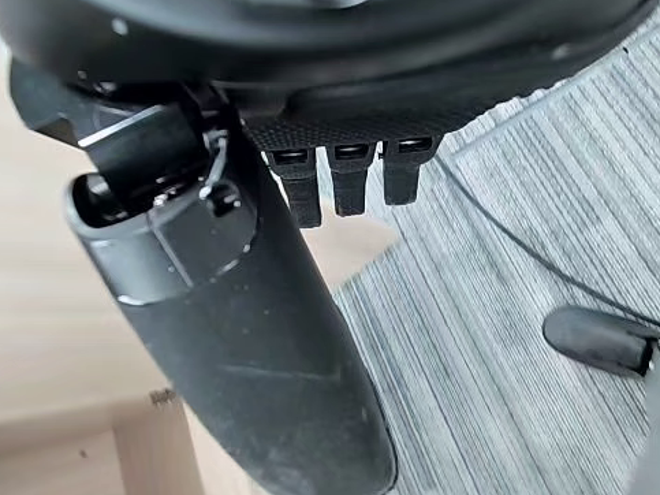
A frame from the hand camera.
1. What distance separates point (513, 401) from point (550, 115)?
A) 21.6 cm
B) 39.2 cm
B
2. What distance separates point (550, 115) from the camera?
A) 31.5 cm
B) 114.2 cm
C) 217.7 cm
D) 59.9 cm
D
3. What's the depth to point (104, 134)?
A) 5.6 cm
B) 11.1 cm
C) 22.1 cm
A
